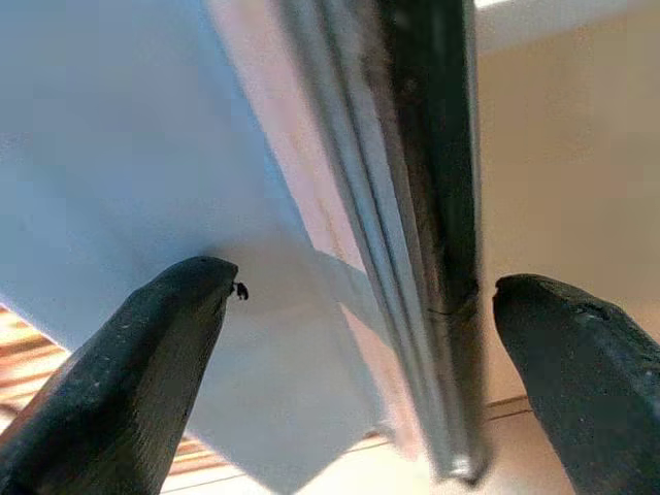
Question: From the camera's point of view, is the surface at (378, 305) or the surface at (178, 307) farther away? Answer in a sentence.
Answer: The surface at (378, 305) sits farther back.

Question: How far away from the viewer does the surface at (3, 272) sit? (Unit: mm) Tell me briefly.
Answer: 83 millimeters from the camera.

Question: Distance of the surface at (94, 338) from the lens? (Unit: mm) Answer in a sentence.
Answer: I'd estimate 63 millimeters.

